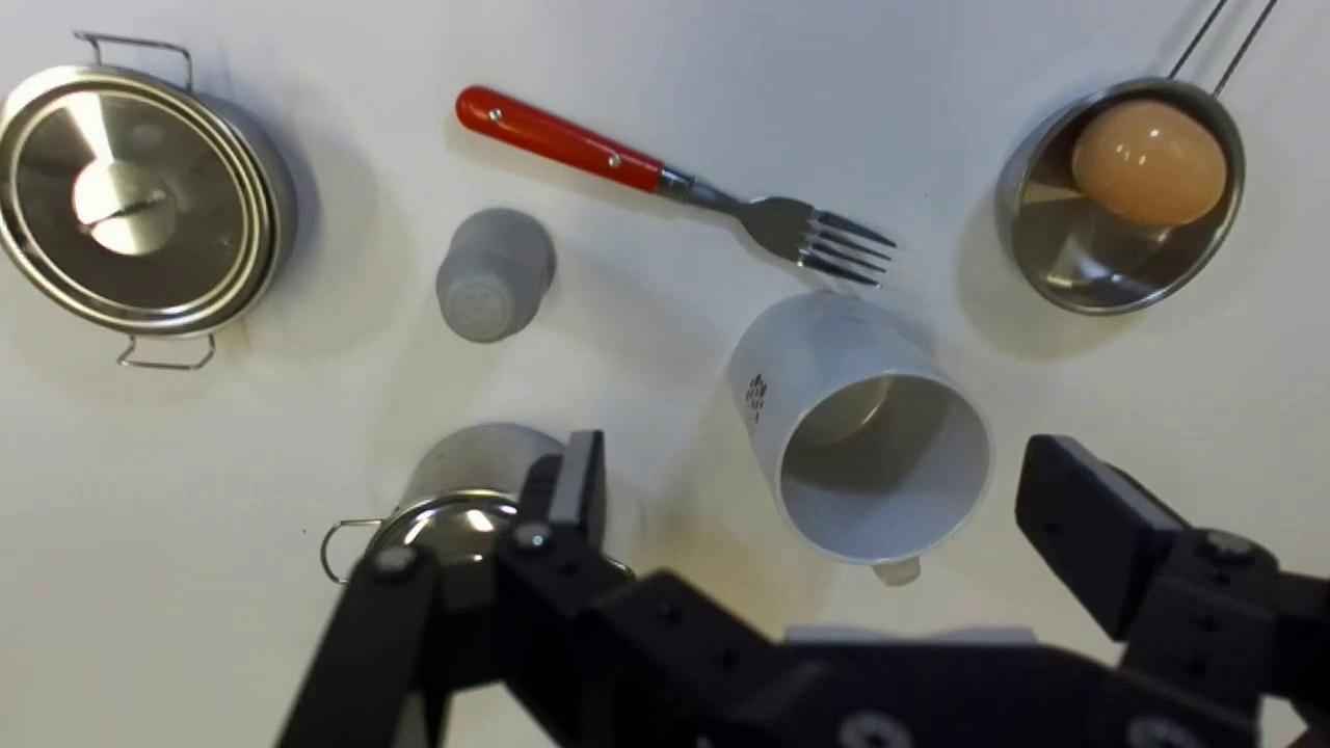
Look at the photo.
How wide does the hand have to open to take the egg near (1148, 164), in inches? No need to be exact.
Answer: 2 in
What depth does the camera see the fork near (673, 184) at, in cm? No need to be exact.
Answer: 32 cm
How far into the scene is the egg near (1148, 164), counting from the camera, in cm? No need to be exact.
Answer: 29 cm
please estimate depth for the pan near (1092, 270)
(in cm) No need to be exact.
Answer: 34 cm
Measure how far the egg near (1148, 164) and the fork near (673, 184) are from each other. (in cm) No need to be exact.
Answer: 18 cm
